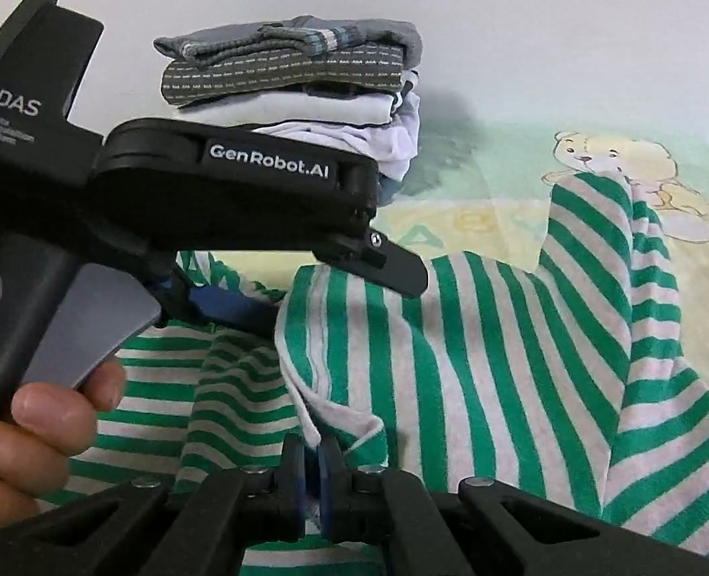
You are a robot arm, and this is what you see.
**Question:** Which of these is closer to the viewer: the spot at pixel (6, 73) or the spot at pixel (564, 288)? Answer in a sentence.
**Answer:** Between the spot at pixel (6, 73) and the spot at pixel (564, 288), the one closer to the camera is the spot at pixel (6, 73).

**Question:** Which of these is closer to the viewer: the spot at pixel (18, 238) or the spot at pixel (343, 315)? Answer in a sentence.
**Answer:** Between the spot at pixel (18, 238) and the spot at pixel (343, 315), the one closer to the camera is the spot at pixel (18, 238).

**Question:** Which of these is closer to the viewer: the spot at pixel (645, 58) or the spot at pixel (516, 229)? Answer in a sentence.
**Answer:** Between the spot at pixel (645, 58) and the spot at pixel (516, 229), the one closer to the camera is the spot at pixel (516, 229).

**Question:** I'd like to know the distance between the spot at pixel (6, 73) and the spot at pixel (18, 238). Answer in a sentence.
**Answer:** The direct distance between the spot at pixel (6, 73) and the spot at pixel (18, 238) works out to 5.6 centimetres.

